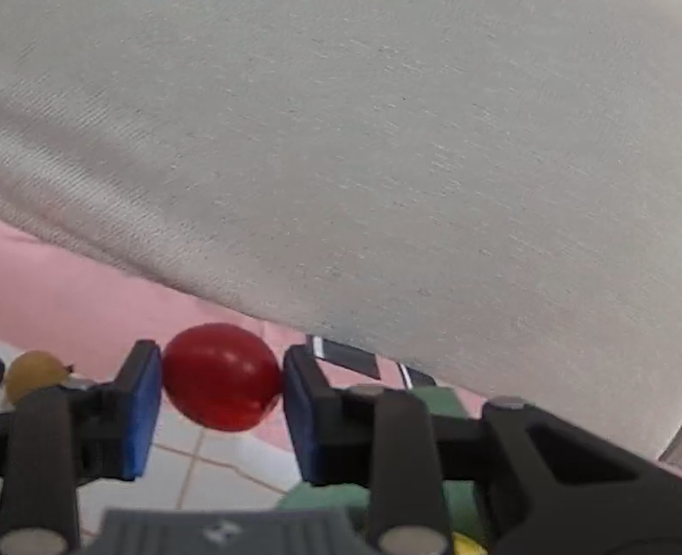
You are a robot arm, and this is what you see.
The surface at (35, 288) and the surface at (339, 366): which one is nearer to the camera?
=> surface at (35, 288)
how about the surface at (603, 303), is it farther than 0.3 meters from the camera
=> Yes
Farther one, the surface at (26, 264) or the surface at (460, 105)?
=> surface at (460, 105)
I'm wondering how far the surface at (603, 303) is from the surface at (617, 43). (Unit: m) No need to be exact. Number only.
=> 0.15
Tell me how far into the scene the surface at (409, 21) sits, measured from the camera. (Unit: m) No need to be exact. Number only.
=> 0.33
